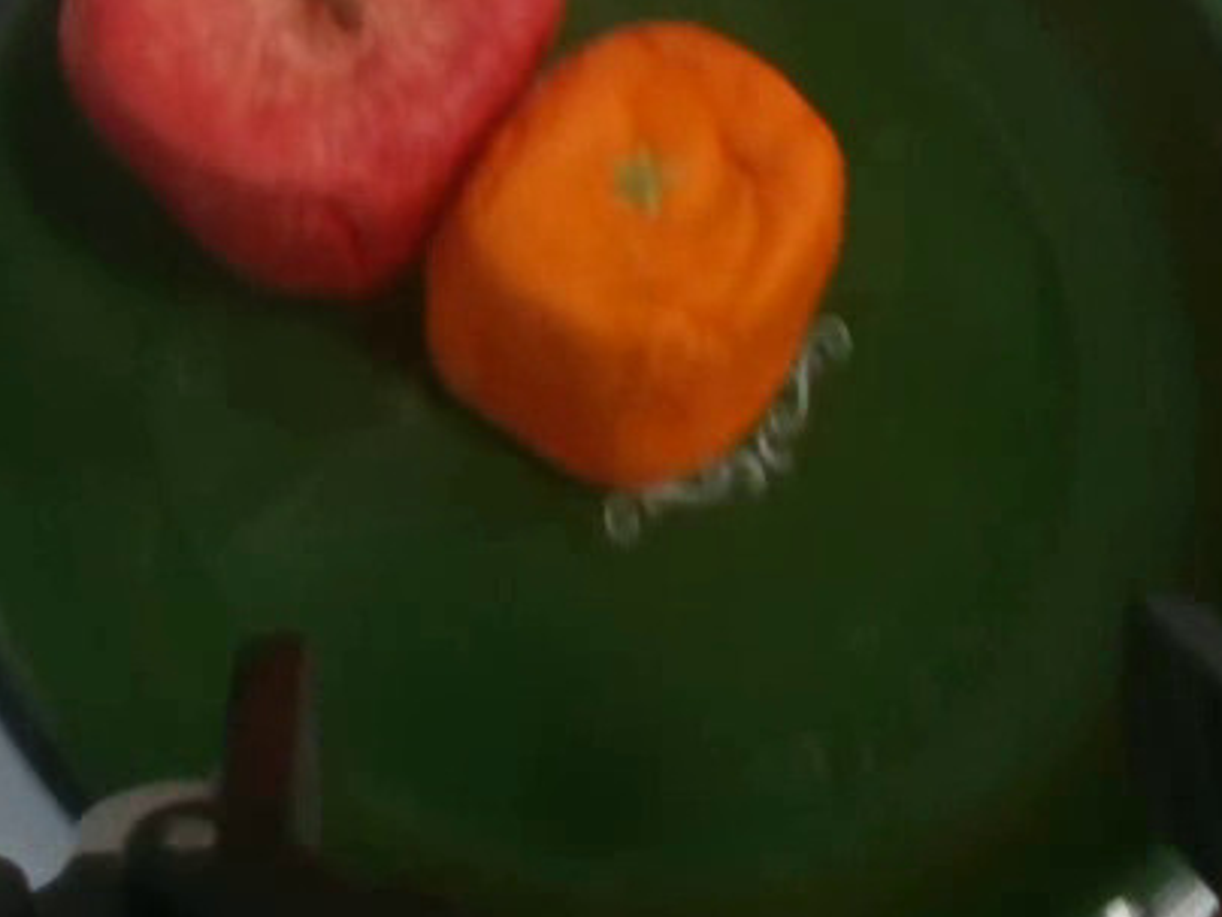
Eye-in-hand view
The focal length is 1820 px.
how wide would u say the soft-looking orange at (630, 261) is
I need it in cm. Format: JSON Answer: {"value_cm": 5.5}
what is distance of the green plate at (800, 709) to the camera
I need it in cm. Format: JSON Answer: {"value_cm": 27.8}
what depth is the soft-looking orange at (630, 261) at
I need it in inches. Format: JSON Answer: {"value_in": 10.0}
